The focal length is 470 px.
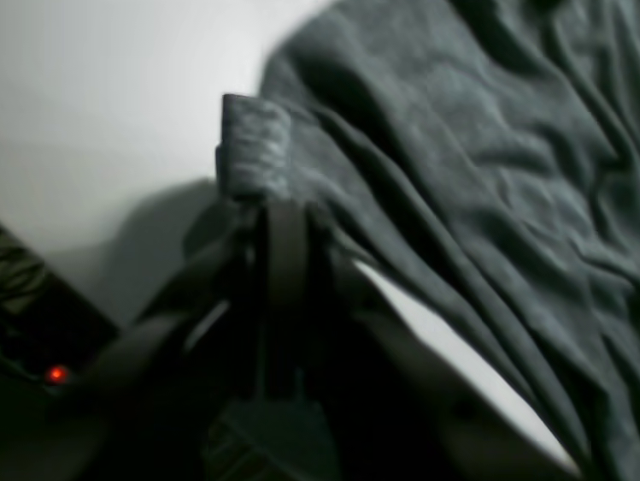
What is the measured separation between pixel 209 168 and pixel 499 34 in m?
0.192

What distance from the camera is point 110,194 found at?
0.586 feet

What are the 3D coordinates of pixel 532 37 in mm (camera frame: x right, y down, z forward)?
(127, -122, 300)

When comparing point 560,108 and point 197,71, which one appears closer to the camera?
point 197,71

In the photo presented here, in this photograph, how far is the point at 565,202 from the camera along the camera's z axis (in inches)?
12.32

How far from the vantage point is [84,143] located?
0.174 m

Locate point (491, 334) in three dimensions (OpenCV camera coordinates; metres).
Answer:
(0.097, 0.054, 0.275)

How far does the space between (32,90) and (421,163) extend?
0.570 ft

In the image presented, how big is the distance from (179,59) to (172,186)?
54 millimetres

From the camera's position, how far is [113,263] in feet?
0.583

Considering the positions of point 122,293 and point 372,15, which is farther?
point 372,15

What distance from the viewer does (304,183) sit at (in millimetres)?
220

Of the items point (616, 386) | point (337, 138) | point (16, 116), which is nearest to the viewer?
point (16, 116)

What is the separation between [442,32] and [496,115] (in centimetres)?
5.7

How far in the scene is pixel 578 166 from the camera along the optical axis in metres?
0.318

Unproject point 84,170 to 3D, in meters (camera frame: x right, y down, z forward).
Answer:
(-0.092, -0.027, 0.174)

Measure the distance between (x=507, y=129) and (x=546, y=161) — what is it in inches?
1.48

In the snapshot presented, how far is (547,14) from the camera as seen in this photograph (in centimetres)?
30.3

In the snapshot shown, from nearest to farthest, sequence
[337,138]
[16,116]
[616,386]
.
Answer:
[16,116]
[337,138]
[616,386]

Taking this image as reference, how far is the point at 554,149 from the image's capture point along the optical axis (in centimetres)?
30.6

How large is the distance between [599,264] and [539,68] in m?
0.135

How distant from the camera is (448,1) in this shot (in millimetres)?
272

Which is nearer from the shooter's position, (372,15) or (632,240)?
(372,15)
